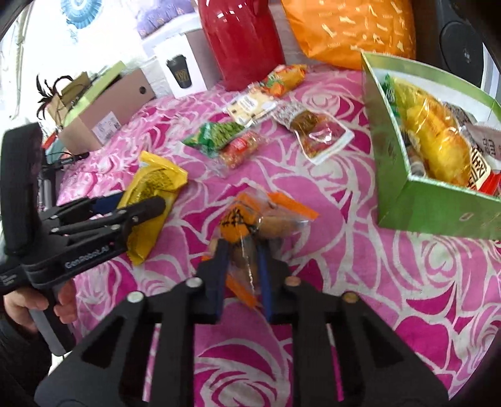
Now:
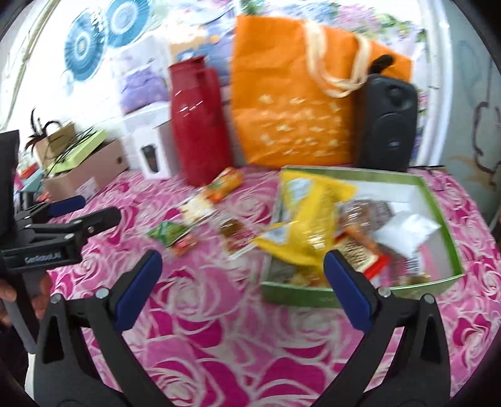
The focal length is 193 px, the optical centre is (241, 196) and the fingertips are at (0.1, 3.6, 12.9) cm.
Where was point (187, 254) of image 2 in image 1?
[246, 163]
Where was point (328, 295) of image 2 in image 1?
[476, 206]
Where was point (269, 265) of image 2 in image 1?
[405, 153]
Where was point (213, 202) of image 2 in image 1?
[273, 96]
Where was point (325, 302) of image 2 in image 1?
[459, 223]
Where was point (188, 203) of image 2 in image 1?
[237, 102]
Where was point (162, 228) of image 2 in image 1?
[205, 130]
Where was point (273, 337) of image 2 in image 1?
[395, 283]
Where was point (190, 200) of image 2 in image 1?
[239, 98]
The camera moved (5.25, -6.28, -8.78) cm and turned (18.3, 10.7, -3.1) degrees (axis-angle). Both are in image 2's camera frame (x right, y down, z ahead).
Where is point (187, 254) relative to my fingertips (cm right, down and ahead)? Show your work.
Match in image 1: (246, 163)
Lens distortion: too large to triangulate
Estimated depth ≈ 28.4 cm
Right of the camera ≈ -8.4 cm
Down from the camera ≈ 9.0 cm
From the fingertips = (right, down, depth) − fingertips = (-8.4, 9.0, 28.4) − (0.1, 3.6, 12.9) = (-8.5, 5.4, 15.5) cm
Would closing now pinch that exact spot? no
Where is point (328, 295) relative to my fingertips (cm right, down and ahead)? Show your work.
Match in image 1: (476, 206)
Lens distortion: too large to triangulate
Estimated depth ≈ 16.1 cm
Right of the camera ≈ 8.7 cm
Down from the camera ≈ 9.8 cm
From the fingertips = (right, down, depth) − fingertips = (8.7, 9.8, 16.1) − (0.1, 3.6, 12.9) = (8.6, 6.2, 3.2) cm
Would closing now pinch that exact spot? no
